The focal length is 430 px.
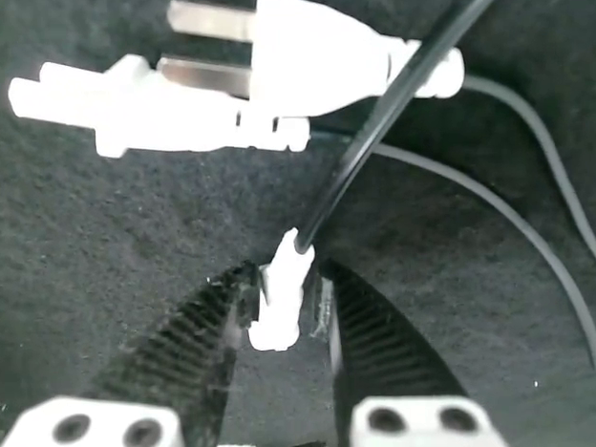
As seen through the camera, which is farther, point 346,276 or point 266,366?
point 266,366

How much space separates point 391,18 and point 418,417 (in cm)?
7.1

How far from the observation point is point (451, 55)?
0.080 m

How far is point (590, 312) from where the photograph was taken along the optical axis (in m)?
0.137

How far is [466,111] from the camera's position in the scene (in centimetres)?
9.2

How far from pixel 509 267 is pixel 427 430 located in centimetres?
6.8

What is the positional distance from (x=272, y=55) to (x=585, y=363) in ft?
0.515

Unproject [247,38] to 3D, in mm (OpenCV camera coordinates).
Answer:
(-9, -34, 79)

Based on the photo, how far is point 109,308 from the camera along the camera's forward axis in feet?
0.511

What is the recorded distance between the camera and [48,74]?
82 mm

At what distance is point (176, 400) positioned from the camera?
0.082 m

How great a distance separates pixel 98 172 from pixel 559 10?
0.348 ft

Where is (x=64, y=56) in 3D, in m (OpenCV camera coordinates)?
(-0.048, -0.035, 0.089)

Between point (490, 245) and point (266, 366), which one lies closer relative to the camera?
point (490, 245)

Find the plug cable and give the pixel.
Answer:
(391, 98)

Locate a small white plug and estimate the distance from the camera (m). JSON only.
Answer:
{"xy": [279, 313], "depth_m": 0.123}

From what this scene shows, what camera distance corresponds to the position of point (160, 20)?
0.271ft

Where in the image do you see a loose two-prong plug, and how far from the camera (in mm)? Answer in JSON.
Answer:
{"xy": [314, 55], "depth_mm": 76}

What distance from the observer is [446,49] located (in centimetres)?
7.7

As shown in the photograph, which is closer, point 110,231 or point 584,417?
point 110,231
